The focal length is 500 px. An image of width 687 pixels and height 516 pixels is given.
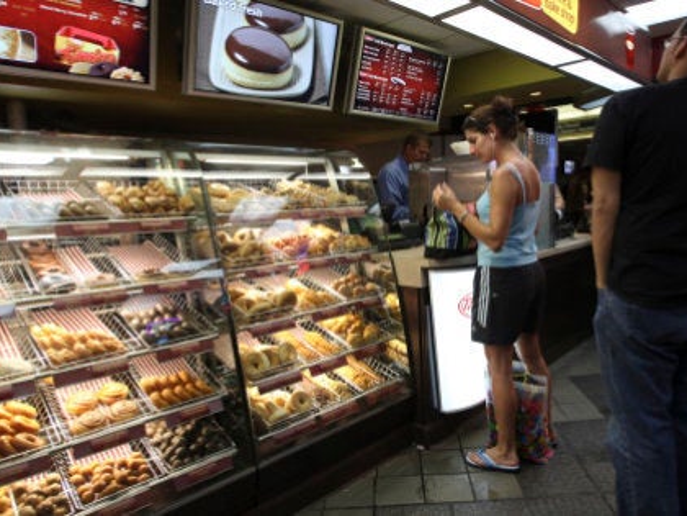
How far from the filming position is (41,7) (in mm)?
3094

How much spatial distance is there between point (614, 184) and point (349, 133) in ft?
17.0

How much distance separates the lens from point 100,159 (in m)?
2.54

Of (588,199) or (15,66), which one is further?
(588,199)

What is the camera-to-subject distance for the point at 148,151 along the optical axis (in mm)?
2665

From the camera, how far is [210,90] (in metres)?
3.85

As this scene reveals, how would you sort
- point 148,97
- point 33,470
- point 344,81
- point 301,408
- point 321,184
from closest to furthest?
point 33,470 → point 301,408 → point 321,184 → point 148,97 → point 344,81

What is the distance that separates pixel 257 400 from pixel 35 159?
155cm

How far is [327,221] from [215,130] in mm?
2833

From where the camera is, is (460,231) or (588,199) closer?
(460,231)

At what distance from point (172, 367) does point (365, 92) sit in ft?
10.8

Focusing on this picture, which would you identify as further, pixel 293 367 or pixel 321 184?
pixel 321 184

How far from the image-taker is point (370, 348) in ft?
10.4

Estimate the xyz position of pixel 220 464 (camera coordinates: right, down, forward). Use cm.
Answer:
(-57, 97, 243)

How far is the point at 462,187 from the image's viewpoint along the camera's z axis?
565 cm

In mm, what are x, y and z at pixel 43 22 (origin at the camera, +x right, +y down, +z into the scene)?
(-1712, -1366, 3131)

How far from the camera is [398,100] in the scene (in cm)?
519

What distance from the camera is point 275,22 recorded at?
13.1 feet

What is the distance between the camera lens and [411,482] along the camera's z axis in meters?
2.81

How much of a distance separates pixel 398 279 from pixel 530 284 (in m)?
0.94

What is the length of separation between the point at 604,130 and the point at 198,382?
2178 millimetres

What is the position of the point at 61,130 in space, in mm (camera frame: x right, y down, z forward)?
(-2254, -1037, 4368)

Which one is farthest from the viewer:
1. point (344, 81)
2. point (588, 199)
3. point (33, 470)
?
point (588, 199)
